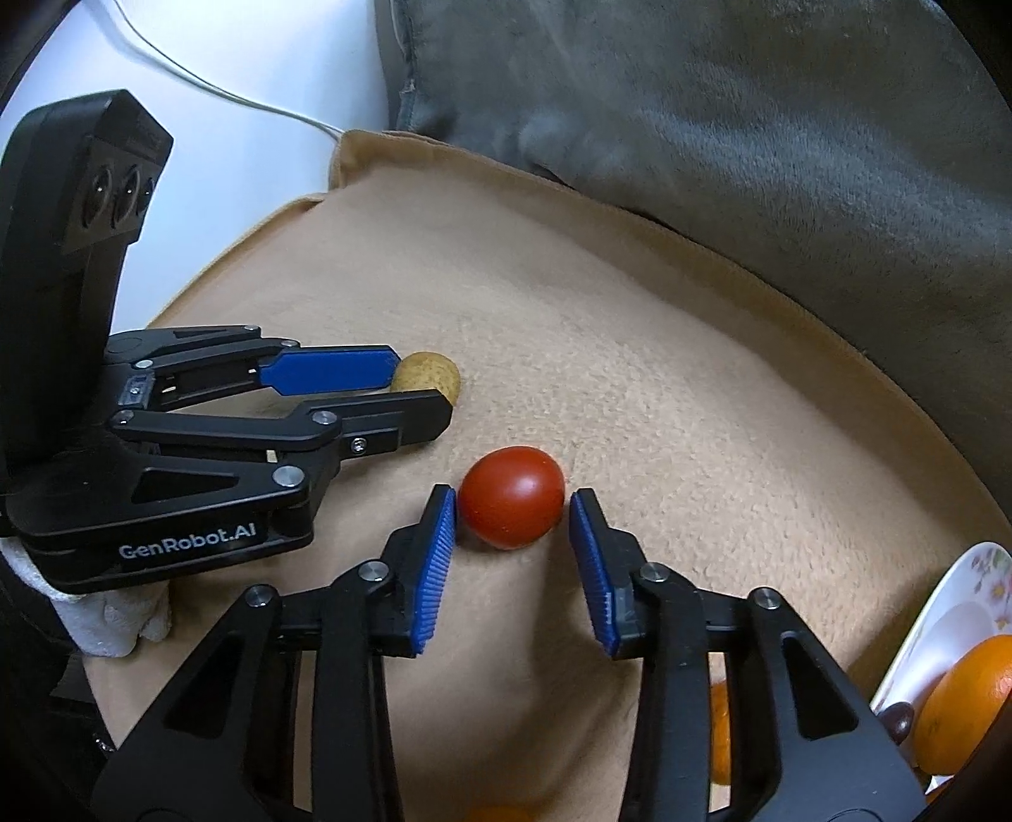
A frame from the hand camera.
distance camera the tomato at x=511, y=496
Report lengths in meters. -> 0.105
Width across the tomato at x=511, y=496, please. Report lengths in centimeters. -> 3.0
